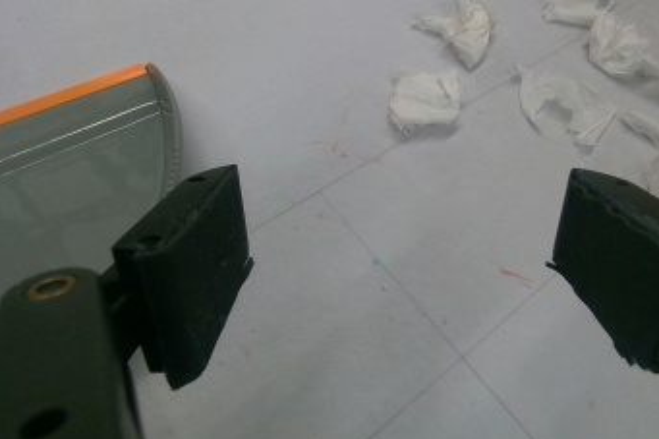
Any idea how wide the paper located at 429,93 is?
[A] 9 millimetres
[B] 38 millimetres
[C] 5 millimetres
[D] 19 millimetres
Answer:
B
